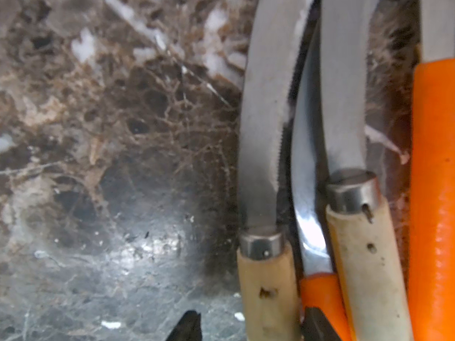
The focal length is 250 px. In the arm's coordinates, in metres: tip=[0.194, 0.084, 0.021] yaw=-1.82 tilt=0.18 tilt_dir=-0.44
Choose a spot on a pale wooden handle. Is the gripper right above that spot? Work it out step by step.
Pale wooden handle: at (267, 278)
Where the gripper would land: (254, 322)
Offset right in the picture ~ 0.004 m
Offset up in the picture ~ 0.022 m
Picture right, in the arm's axes = (cos(yaw), sin(yaw)) = (cos(-1.82), sin(-1.82)) = (-0.247, -0.969)
Picture up, in the arm's axes = (-sin(yaw), cos(yaw)) = (0.969, -0.247)
Move = offset right * picture right + offset up * picture up = 0.004 * (-0.247, -0.969) + 0.022 * (0.969, -0.247) = (0.020, -0.009) m
New position = tip + move = (0.194, 0.084) + (0.020, -0.009) = (0.214, 0.075) m
Length of the move = sqrt(0.020**2 + (-0.009)**2) = 0.022 m
Lined up (within 0.02 m)? 0.022 >= 0.02, so no
